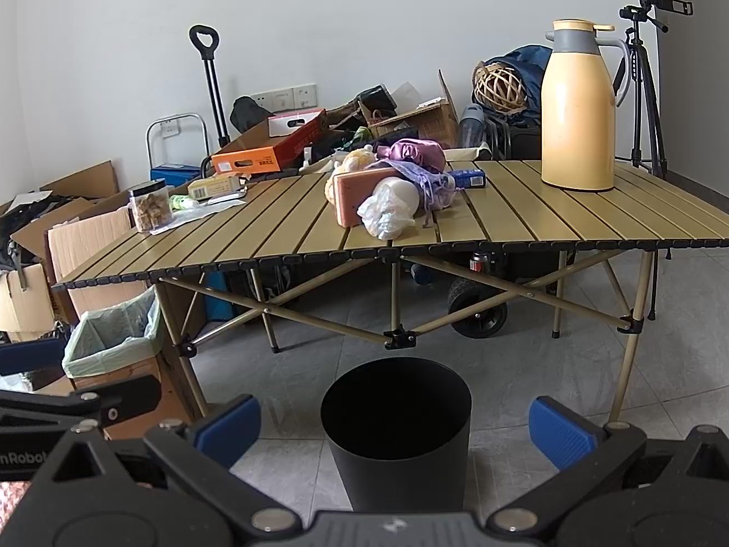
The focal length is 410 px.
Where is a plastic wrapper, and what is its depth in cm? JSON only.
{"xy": [384, 213], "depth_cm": 49.4}
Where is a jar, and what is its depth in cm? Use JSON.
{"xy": [150, 203], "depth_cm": 71.0}
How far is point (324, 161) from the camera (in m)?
1.03
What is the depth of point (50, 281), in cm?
107.6
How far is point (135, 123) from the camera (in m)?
1.40
